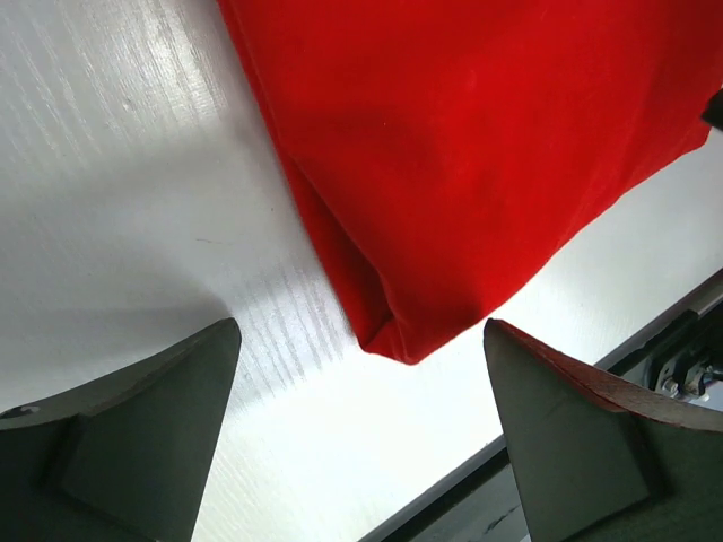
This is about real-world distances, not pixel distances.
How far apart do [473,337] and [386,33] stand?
0.153 m

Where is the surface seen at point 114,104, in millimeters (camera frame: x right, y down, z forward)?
(-59, -42, 105)

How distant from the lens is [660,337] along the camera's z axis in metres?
0.359

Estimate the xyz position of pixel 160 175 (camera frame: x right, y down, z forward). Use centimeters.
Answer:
(-5.3, -2.7, 11.7)

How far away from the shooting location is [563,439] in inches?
3.57

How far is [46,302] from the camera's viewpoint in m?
0.116

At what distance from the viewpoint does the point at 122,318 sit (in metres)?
0.128

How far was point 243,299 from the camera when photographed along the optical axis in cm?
14.7

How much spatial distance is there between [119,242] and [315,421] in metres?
0.112

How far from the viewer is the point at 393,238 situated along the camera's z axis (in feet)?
0.477

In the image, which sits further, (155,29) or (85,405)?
(155,29)

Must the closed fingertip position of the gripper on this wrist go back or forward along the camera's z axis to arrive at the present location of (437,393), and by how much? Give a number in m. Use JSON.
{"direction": "forward", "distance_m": 0.081}

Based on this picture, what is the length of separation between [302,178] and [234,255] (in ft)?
0.105

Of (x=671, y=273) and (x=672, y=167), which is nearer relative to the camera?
(x=672, y=167)

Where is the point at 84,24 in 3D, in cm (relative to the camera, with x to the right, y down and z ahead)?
(-6.0, -5.5, 9.6)

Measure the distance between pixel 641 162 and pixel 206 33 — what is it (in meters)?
0.200

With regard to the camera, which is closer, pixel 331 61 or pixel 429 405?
pixel 331 61

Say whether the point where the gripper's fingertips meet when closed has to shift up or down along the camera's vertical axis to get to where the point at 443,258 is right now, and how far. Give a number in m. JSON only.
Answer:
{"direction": "up", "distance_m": 0.024}

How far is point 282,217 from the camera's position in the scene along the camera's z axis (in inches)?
5.53

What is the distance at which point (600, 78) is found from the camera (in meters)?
0.171

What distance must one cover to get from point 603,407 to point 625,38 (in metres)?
0.161

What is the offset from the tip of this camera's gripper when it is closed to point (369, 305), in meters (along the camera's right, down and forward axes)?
(0.005, -0.007, 0.022)

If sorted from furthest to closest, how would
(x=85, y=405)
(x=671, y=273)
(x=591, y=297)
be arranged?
(x=671, y=273)
(x=591, y=297)
(x=85, y=405)

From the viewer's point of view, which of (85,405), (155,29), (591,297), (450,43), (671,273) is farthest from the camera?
(671,273)

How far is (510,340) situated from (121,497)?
99 mm

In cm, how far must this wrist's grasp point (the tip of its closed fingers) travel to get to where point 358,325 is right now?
2.4

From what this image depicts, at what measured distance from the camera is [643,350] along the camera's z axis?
353mm
